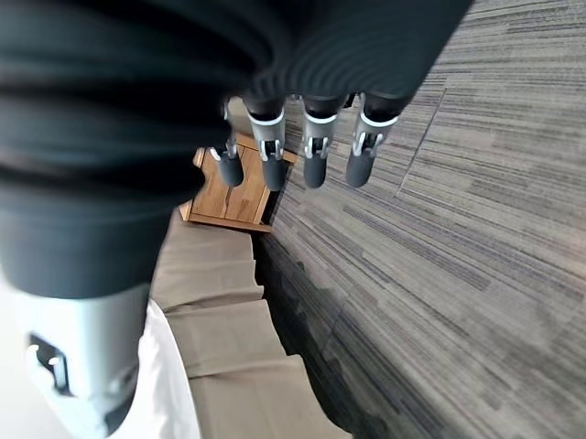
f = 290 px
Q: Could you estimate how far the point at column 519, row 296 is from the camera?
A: I'd estimate 562 mm.
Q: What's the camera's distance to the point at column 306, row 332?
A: Roughly 1046 mm.
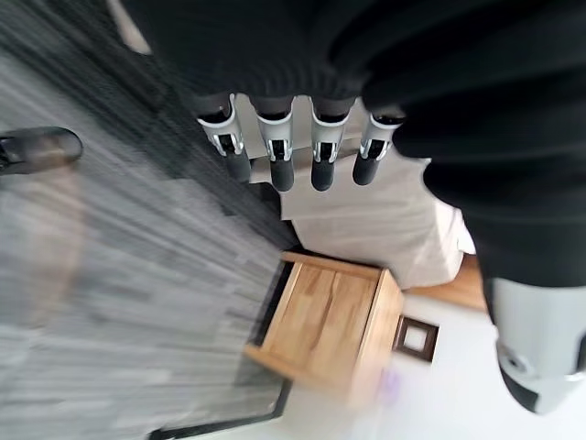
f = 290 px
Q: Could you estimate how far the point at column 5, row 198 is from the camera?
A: I'd estimate 450 mm.
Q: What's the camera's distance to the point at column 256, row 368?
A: Roughly 1012 mm.
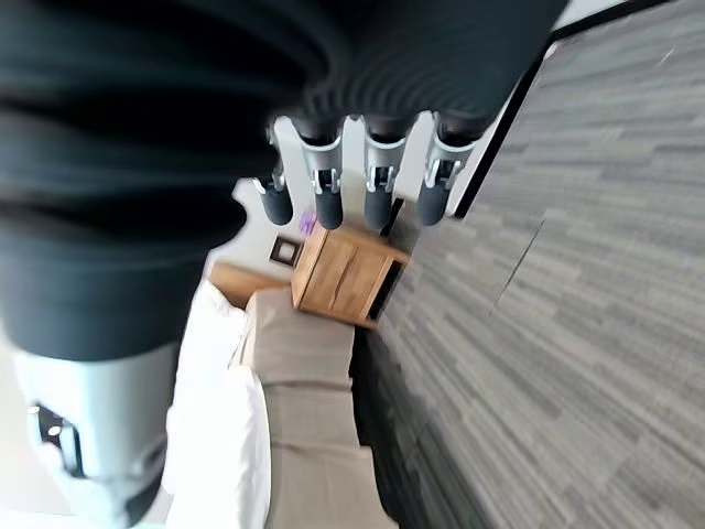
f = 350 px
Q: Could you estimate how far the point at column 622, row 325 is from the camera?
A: I'd estimate 680 mm.
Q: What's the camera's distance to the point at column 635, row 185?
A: Roughly 739 mm.
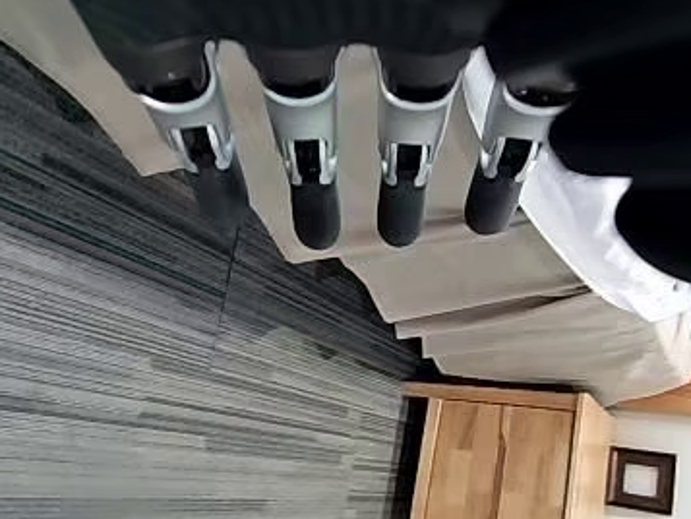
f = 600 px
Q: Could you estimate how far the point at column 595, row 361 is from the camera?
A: I'd estimate 968 mm.
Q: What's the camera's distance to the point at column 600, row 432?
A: Roughly 1200 mm.
